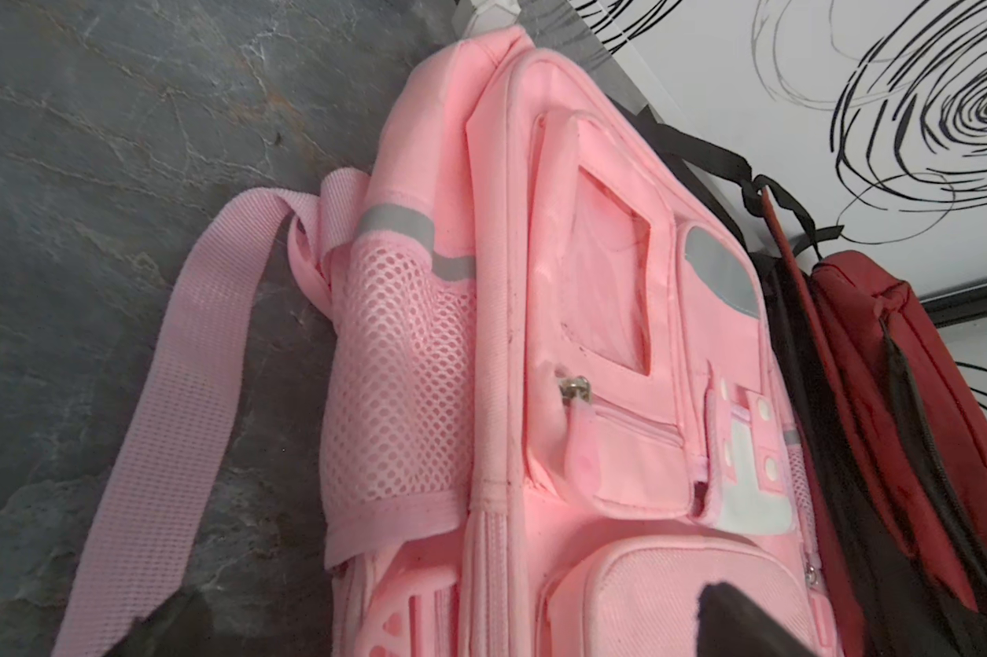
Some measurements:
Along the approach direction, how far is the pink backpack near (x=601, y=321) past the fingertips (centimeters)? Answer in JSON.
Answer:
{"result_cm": 13.8}
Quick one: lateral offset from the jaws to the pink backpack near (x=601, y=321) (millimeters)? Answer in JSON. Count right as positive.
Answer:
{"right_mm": 64}
